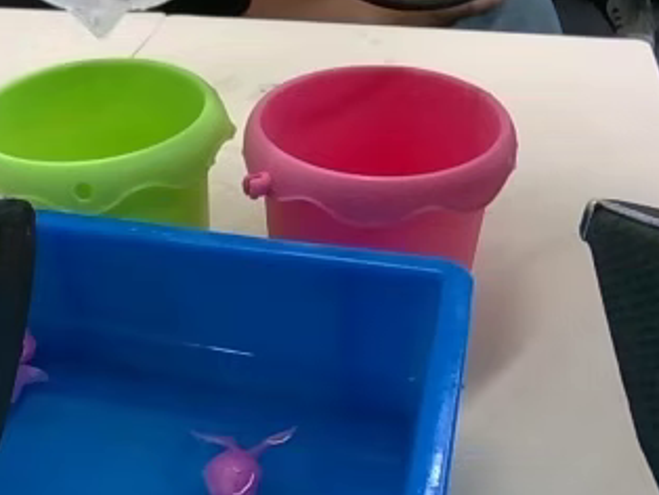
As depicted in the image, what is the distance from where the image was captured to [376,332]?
0.291 metres

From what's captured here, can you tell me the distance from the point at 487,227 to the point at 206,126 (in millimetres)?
170

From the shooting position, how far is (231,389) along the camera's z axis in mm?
318

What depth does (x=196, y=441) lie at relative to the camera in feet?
0.985

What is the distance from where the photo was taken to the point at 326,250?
28.7 centimetres

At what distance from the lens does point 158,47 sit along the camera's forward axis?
0.661 metres

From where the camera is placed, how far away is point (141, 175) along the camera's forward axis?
315mm

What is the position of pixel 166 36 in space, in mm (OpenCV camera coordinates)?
(-136, -174, 678)

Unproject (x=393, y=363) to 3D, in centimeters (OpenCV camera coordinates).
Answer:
(2.2, 4.2, 29.6)

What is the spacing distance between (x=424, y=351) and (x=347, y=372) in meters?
0.030

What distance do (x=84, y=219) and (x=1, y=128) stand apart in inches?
3.45

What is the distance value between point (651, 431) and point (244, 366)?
0.770ft

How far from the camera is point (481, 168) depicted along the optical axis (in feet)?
1.036

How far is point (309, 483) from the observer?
0.286 meters

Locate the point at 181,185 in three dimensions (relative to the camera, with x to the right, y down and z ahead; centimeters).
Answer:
(-6.0, -2.5, 32.8)

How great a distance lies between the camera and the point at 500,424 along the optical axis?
328 mm
